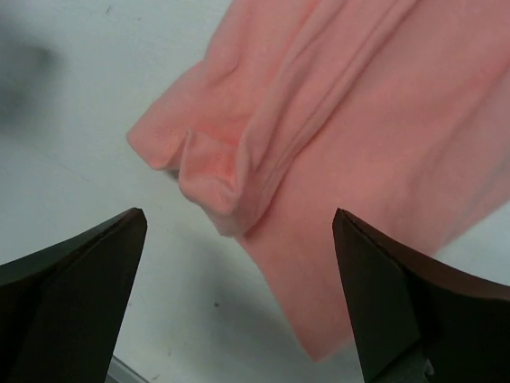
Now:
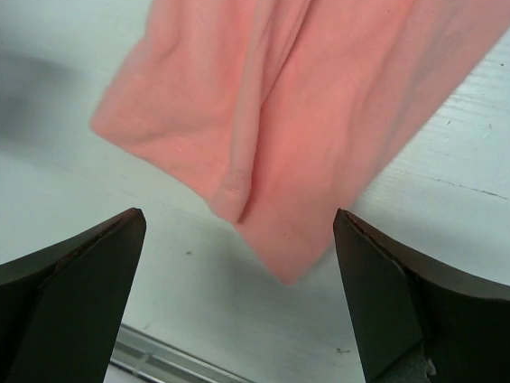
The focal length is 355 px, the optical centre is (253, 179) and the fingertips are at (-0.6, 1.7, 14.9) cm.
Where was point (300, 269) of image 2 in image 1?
[333, 345]
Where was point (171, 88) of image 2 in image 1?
[218, 113]
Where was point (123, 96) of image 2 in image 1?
[167, 114]
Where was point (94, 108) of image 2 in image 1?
[135, 122]
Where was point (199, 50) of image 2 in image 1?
[257, 79]
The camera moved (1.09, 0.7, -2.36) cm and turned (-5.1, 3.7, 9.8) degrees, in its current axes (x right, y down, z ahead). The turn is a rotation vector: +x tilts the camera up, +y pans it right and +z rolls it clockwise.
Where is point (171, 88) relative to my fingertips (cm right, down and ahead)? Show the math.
Match in image 1: (218, 113)
Lens distortion: small
Corrected for the turn = (218, 113) rotated by (5.1, -3.7, -9.8) degrees = (180, 88)
Disparity in x = 180 − 171 = 9 px, too small to triangulate
Depth by eye ≈ 19.8 cm
Right of the camera = (x − centre x) × depth / focal length = (171 − 253) × 19.8 / 355 = -4.6 cm
Down from the camera = (y − centre y) × depth / focal length = (88 − 179) × 19.8 / 355 = -5.1 cm
Offset = (right, down, depth) − fingertips = (-4.6, -5.1, 19.8) − (-0.6, 1.7, 14.9) = (-4.0, -6.8, 4.9) cm
Would closing now pinch that exact spot? no
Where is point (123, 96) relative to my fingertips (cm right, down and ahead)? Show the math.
Match in image 1: (167, 114)
Lens distortion: small
Corrected for the turn = (167, 114) rotated by (5.1, -3.7, -9.8) degrees = (127, 98)
Disparity in x = 127 − 123 = 4 px, too small to triangulate
Depth by eye ≈ 20.7 cm
Right of the camera = (x − centre x) × depth / focal length = (123 − 253) × 20.7 / 355 = -7.6 cm
Down from the camera = (y − centre y) × depth / focal length = (96 − 179) × 20.7 / 355 = -4.8 cm
Offset = (right, down, depth) − fingertips = (-7.6, -4.8, 20.7) − (-0.6, 1.7, 14.9) = (-7.0, -6.5, 5.8) cm
Would closing now pinch that exact spot? no
